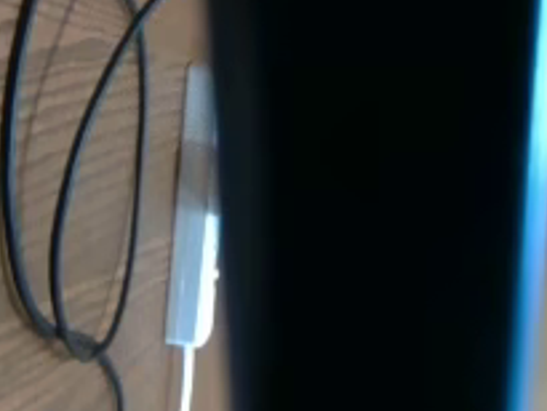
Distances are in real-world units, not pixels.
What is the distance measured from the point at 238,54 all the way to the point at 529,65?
0.02 metres

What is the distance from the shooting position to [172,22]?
0.56 meters

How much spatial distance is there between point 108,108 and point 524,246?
417 millimetres

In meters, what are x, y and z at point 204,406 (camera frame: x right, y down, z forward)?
(-0.060, 0.183, 0.802)

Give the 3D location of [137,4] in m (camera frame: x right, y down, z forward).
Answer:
(-0.072, -0.109, 0.482)

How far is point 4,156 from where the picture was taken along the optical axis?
0.34 meters

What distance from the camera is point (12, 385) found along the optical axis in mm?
374

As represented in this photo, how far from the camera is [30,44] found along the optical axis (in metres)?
0.35

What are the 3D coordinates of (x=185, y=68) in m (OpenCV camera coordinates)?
(-0.059, -0.095, 0.612)

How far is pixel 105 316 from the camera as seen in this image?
1.625ft

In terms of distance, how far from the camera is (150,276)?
1.901 feet

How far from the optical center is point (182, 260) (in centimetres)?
64.2

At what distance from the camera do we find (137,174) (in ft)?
1.71

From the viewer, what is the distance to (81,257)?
1.456 feet

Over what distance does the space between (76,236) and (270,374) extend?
0.39 metres

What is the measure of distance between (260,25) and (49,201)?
13.97 inches
